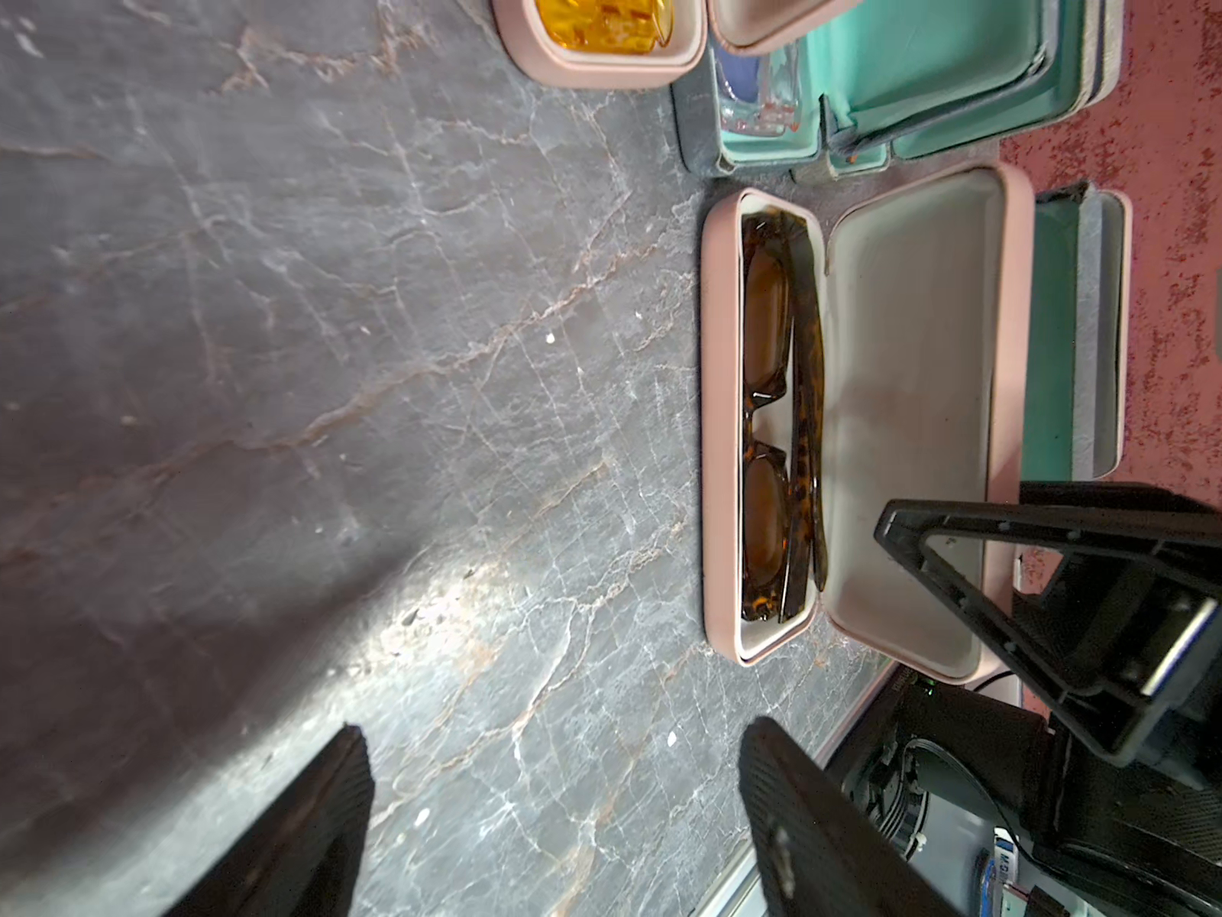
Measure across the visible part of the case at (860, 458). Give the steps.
Real size ≈ 16.9 cm
Opposite edges: (854, 637), (869, 201)
Size in the image = √((869 - 854)² + (637 - 201)²) = 436 px
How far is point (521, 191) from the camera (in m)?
0.143
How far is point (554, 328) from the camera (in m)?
0.153
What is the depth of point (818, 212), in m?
0.241
